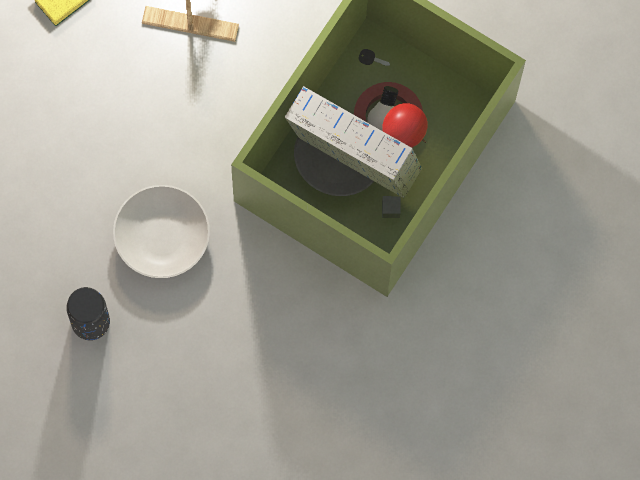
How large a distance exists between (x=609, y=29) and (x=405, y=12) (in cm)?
37.8

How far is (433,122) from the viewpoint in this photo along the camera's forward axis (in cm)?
476.3

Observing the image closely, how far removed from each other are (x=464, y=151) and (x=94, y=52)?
68.4 cm

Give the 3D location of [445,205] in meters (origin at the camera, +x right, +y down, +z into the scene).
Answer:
(0.206, -0.057, 4.706)

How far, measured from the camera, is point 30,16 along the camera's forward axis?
4805 mm

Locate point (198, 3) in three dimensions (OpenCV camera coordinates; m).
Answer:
(-0.204, -0.398, 4.814)

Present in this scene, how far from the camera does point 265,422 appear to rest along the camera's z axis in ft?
15.208

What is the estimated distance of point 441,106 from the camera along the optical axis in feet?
15.649

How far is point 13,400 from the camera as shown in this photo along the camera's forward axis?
4.640 meters

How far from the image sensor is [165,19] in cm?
479.3

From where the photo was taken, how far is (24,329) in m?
4.670

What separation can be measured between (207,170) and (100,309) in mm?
336

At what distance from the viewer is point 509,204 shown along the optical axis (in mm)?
4732

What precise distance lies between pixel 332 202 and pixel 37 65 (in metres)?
0.547
